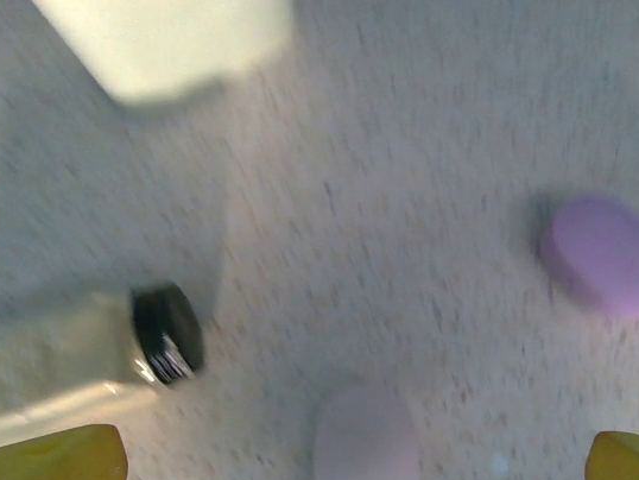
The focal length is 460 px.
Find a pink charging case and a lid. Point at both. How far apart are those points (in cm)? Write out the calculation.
Pink charging case: at (602, 252), depth ≈ 19.8 cm
Lid: at (166, 327), depth ≈ 18.0 cm
Gap across the image ≈ 18.3 cm
Depth gap = 19.8 - 18.0 = 1.8 cm
Distance = √(gap across the image² + depth gap²) = √(18.3² + 1.8²) = 18.4 cm
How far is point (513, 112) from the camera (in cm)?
25.0
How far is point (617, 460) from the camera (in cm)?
8.3
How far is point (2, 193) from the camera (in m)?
0.245
